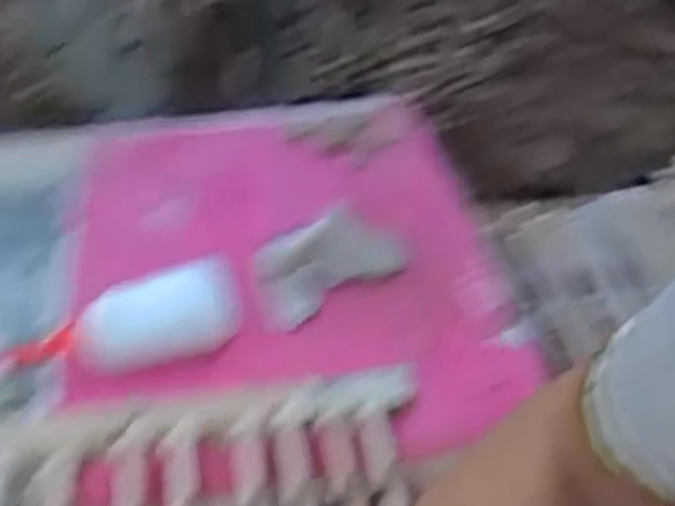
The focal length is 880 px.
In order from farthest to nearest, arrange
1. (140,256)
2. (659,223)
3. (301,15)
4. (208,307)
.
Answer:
(301,15) > (659,223) > (140,256) > (208,307)

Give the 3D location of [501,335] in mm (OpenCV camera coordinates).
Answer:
(127, 64, 675)

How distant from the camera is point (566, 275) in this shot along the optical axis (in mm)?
1162

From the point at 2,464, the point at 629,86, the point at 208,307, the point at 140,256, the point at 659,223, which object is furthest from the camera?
the point at 629,86

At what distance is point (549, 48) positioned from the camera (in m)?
1.58

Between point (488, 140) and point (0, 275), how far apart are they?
1.08 m

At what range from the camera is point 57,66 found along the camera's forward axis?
1.75 metres

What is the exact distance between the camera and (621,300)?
114.6 cm

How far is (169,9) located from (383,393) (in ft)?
3.19

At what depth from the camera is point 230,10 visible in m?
1.43

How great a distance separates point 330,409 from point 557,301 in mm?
629

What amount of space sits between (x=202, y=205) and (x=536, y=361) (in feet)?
1.20

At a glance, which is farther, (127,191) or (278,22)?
(278,22)

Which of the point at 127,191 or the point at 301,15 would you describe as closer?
the point at 127,191

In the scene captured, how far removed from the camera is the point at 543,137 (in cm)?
166.0

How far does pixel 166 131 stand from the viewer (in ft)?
3.04

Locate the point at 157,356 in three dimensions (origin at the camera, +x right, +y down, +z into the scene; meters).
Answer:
(-0.129, 0.075, 0.648)

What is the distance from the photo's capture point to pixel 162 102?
5.186ft

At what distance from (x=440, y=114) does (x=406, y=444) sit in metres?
1.10

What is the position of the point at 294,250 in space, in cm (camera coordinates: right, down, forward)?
(-3.5, -0.2, 72.8)

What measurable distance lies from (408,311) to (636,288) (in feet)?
1.83

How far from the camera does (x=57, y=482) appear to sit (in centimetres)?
55.2

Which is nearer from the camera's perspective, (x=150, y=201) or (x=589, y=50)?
(x=150, y=201)
